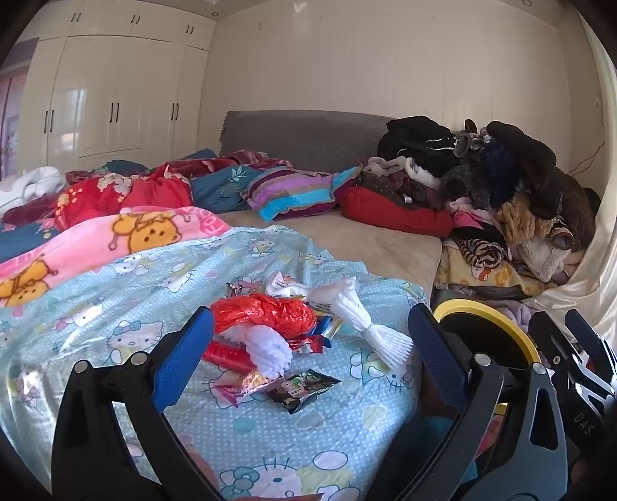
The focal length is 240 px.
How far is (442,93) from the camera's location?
132.3 centimetres

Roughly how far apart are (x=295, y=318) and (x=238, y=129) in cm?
226.7

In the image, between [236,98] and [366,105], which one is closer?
[366,105]

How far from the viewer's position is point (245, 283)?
0.46m

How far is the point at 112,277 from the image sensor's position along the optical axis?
0.38 metres

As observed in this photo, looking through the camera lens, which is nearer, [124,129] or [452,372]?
[452,372]

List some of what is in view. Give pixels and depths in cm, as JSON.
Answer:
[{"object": "striped pillow", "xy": [289, 193], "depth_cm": 89.0}, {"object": "light blue cartoon-cat sheet", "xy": [116, 308], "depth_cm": 30.5}, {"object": "dark snack wrapper", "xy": [303, 387], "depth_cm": 24.4}, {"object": "crumpled red plastic bag", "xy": [266, 312], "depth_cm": 26.6}, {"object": "red wrapper", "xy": [224, 353], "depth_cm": 26.8}]

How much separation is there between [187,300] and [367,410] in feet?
1.14

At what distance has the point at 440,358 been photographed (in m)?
0.07

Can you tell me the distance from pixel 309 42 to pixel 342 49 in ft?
1.22

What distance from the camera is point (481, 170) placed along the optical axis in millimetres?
834

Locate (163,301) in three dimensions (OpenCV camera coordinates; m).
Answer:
(-0.260, 0.101, 0.361)

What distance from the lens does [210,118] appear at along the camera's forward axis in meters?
2.49

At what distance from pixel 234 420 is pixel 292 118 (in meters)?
2.05

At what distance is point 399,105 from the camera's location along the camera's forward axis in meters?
1.53

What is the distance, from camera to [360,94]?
1644mm

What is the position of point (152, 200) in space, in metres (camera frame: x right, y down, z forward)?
(-0.544, -0.157, 0.691)

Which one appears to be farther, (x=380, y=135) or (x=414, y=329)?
(x=380, y=135)
